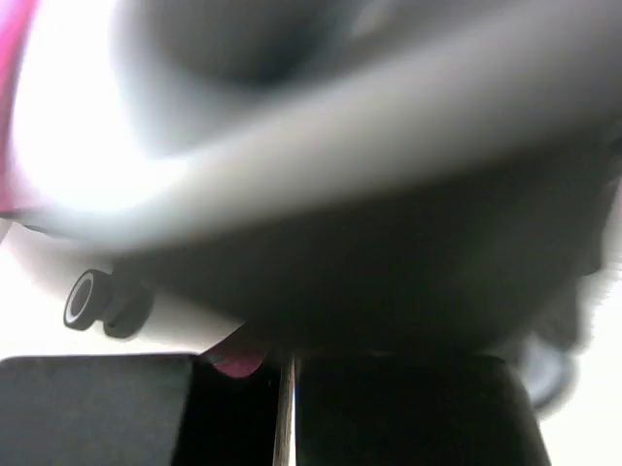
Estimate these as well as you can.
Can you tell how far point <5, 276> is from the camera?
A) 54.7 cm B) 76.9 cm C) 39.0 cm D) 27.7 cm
A

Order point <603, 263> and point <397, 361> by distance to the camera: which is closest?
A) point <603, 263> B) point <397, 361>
B

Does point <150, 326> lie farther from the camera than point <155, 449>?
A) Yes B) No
A

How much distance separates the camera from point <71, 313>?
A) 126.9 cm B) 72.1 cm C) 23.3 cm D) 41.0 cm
D

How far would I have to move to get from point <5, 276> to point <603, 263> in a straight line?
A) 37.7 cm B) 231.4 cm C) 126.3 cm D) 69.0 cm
D

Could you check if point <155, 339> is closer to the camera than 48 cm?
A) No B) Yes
B

